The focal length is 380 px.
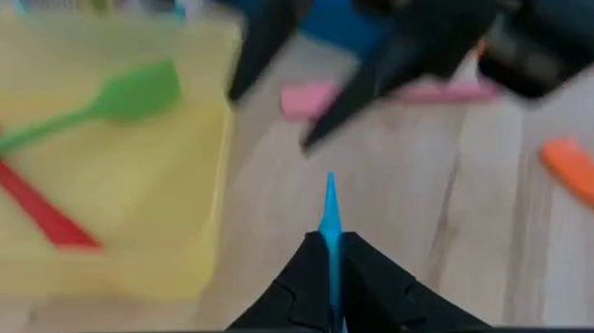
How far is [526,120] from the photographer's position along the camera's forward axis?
0.331m

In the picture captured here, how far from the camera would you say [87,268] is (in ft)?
0.711

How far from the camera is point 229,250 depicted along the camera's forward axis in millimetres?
231

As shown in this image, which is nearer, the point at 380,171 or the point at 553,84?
the point at 553,84

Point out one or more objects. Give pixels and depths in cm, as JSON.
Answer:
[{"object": "green spatula", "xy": [66, 124], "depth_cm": 27.9}]

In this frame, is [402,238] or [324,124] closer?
[324,124]

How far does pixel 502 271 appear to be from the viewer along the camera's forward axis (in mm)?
236

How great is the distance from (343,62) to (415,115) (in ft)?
0.289

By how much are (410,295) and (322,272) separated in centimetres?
1.9

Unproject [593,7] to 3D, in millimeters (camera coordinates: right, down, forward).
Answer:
(100, -54, 131)

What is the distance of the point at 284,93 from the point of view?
326 millimetres

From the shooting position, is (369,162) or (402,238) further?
(369,162)

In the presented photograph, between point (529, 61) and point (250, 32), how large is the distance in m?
0.114

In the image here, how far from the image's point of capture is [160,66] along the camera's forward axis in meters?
0.279

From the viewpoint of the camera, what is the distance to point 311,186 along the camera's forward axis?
0.876 feet

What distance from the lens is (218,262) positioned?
0.225 meters

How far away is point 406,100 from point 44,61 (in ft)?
0.951

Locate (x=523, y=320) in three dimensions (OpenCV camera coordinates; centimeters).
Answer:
(13.1, 8.9, 21.6)
